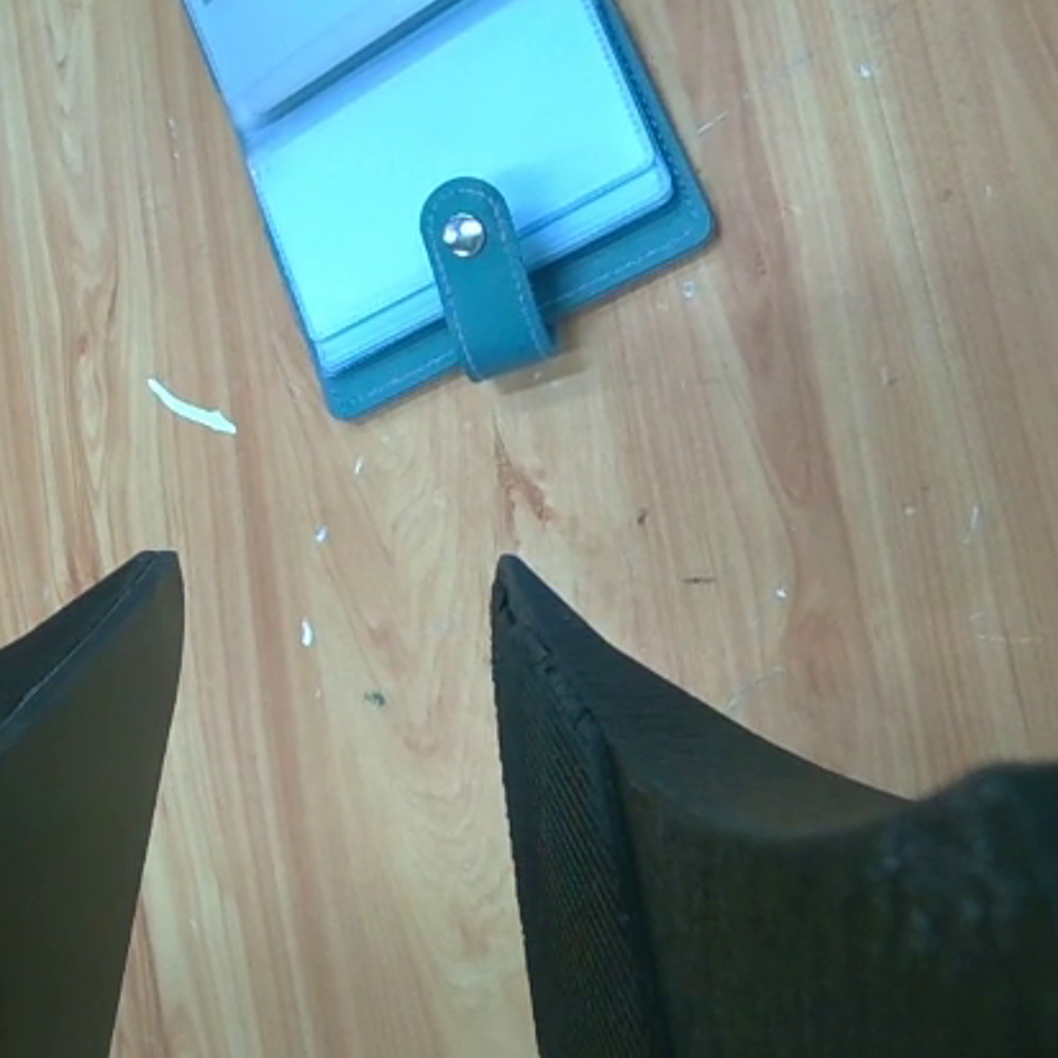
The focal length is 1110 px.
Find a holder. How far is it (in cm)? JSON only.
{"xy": [434, 85], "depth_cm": 26.5}
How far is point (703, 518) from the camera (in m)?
0.243
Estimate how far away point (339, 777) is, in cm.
28.5
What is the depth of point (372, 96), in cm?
27.3
